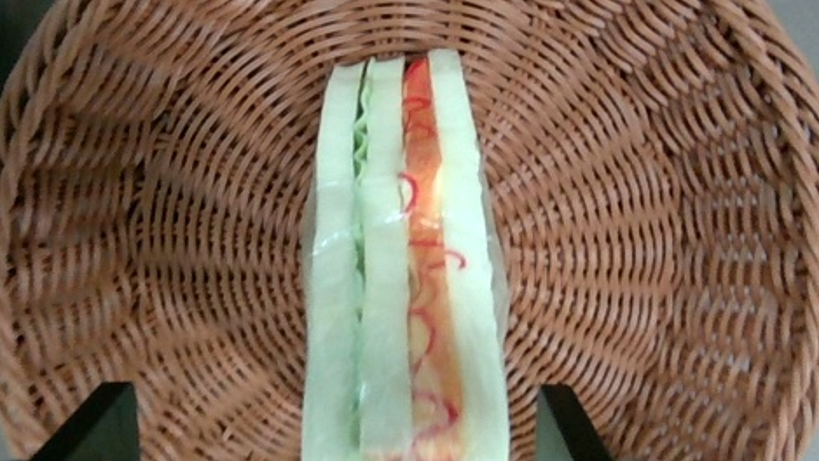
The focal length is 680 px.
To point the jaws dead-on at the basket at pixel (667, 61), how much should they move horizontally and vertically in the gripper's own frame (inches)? Shift 4.4 inches right and 3.1 inches up.
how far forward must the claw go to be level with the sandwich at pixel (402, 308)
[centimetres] About 1.7 centimetres.
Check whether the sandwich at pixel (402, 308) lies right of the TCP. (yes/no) Yes.
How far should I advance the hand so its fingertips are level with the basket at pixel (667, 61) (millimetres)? Approximately 94 millimetres.
